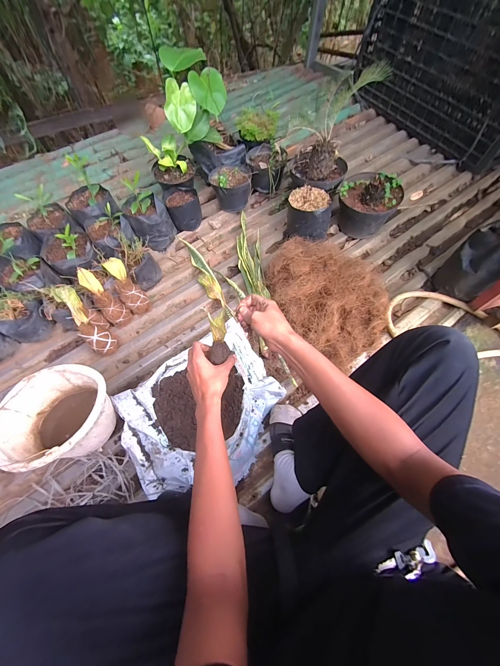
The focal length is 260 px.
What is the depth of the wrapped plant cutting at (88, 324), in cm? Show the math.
Endpoints: (55, 286), (113, 352)
Real span ≈ 26.9 cm
Span in the image = √((113 − 55)² + (352 − 286)²) = 88 px
Depth = focal length × real span / span in the image = 260 × 26.9 / 88 = 79.5 cm
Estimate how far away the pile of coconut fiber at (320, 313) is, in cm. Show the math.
Endpoints: (273, 253), (379, 342)
Real span ≈ 44.1 cm
Span in the image = √((379 − 273)² + (342 − 253)²) = 138 px
Depth = focal length × real span / span in the image = 260 × 44.1 / 138 = 83.1 cm
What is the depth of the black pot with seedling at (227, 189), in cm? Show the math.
Endpoints: (230, 165), (230, 212)
Real span ≈ 19.3 cm
Span in the image = 212 − 165 = 47 px
Depth = focal length × real span / span in the image = 260 × 19.3 / 47 = 106.8 cm
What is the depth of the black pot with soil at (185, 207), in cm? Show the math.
Endpoints: (180, 187), (180, 232)
Real span ≈ 18.0 cm
Span in the image = 232 − 187 = 45 px
Depth = focal length × real span / span in the image = 260 × 18.0 / 45 = 104.0 cm
